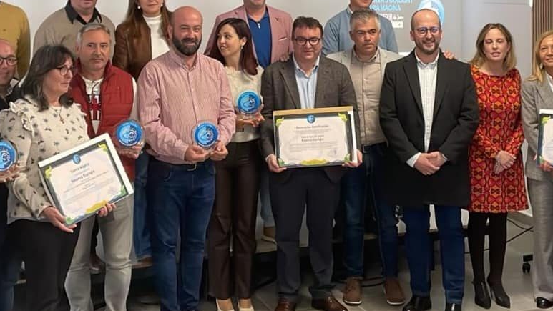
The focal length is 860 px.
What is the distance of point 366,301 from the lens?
506cm

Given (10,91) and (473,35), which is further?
(473,35)

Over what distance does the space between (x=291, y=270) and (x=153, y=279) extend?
97 cm

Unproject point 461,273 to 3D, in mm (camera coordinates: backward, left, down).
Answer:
(-4662, -994, 636)

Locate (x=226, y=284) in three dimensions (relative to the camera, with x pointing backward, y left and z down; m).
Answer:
(-4.79, 0.28, 0.72)

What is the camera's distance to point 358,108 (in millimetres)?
4802

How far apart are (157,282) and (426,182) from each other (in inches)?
58.8

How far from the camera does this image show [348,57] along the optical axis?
15.9 feet

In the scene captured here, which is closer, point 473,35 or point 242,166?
point 242,166

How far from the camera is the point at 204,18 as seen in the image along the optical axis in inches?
229

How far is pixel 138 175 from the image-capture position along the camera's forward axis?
444cm

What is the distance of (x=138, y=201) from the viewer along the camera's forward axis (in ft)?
15.1

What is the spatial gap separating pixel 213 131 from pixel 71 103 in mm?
712

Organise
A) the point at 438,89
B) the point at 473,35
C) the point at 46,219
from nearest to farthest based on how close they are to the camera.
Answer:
the point at 46,219 → the point at 438,89 → the point at 473,35

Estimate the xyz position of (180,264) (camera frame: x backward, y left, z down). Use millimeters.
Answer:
(-4586, 507, 579)

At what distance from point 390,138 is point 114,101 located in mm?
1461

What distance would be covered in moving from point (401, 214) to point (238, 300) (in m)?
1.28

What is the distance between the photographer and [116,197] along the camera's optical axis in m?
3.93

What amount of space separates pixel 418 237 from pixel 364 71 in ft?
3.17

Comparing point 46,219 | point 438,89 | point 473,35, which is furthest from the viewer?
point 473,35

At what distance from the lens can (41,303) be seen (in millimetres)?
3746

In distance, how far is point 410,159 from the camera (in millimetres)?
4517
